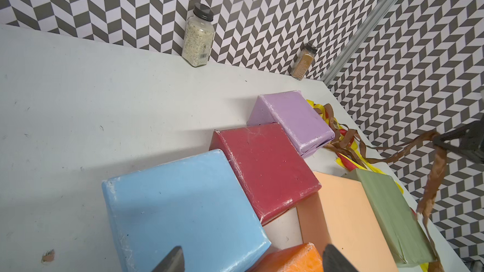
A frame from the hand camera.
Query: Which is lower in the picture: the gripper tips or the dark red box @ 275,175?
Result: The gripper tips are lower in the picture.
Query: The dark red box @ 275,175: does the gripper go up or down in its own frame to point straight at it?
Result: To aim directly at the dark red box @ 275,175, the end effector must shift, in its own frame, down.
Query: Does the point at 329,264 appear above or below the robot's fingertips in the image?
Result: In the image, the point at 329,264 is below the robot's fingertips.
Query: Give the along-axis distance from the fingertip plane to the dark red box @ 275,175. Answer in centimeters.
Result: 16.2cm along the approach axis.
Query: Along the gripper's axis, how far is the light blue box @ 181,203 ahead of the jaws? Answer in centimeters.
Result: Something like 8.8cm.
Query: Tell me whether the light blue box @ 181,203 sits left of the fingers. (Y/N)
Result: Y
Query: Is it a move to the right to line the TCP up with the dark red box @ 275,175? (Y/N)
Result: Y
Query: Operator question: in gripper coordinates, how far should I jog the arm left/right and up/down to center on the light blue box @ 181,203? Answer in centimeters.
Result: It's 6.1cm left and 5.9cm down in the gripper's frame.
